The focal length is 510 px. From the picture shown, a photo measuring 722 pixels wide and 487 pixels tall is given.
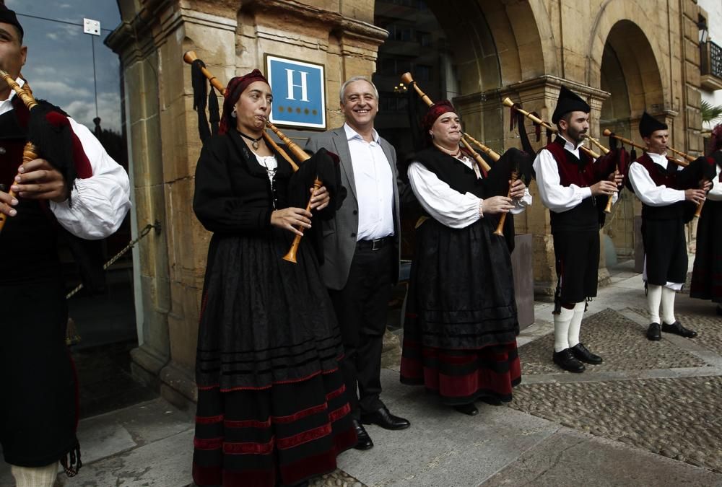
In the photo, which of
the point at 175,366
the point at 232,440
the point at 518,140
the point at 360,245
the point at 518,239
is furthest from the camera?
the point at 518,140

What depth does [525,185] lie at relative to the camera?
10.2 ft

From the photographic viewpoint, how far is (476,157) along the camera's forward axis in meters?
3.32

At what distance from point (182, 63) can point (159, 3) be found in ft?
1.53

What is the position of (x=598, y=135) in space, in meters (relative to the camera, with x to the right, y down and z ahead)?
(3.53, -1.61, 7.54)

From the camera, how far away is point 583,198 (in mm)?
3785

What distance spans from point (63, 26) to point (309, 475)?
3561 millimetres

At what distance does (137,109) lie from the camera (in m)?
3.98

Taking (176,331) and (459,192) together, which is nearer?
(459,192)

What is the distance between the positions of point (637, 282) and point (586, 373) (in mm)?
4630

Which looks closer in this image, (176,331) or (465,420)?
(465,420)

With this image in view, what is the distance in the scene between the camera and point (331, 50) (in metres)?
3.97

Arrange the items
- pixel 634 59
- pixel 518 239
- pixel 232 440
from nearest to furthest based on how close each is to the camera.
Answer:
pixel 232 440, pixel 518 239, pixel 634 59

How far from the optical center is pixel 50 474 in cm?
184

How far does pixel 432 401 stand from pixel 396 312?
2.49m

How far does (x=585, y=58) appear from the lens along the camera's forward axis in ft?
23.8

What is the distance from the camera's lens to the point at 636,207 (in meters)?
10.3

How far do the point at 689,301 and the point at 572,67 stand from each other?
3410 mm

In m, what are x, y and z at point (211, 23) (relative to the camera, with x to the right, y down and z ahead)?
(-0.97, -1.44, 3.31)

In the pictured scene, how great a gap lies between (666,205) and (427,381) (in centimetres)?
311

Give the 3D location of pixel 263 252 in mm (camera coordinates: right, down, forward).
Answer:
(-437, 39, 2268)

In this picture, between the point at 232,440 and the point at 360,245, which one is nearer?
the point at 232,440

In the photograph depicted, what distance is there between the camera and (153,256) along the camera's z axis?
400 cm
